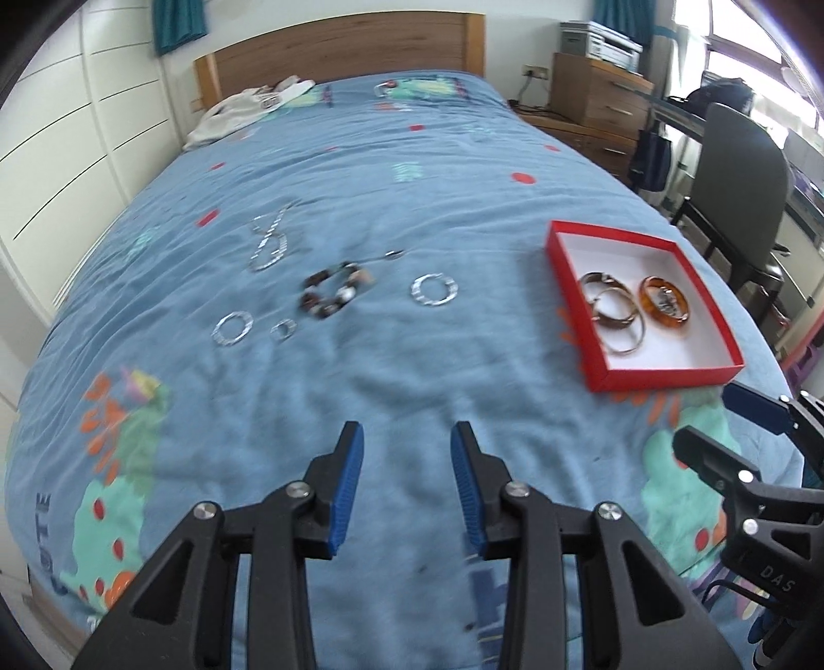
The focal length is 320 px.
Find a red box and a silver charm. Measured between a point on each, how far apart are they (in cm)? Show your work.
Red box: at (602, 247), depth ≈ 32.9 cm
Silver charm: at (450, 282), depth ≈ 29.8 cm
Difference across the image ≈ 21.2 cm
Depth difference = 32.9 - 29.8 = 3.1 cm
Straight-line distance = √(difference across the image² + depth difference²) = √(21.2² + 3.1²) = 21.4 cm
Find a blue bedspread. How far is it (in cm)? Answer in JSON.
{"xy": [144, 419], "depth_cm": 22.6}
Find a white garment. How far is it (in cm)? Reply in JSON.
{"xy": [236, 112], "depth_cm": 93.0}
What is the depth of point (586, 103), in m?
1.072
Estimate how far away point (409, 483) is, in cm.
19.8
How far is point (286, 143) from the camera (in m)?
0.674
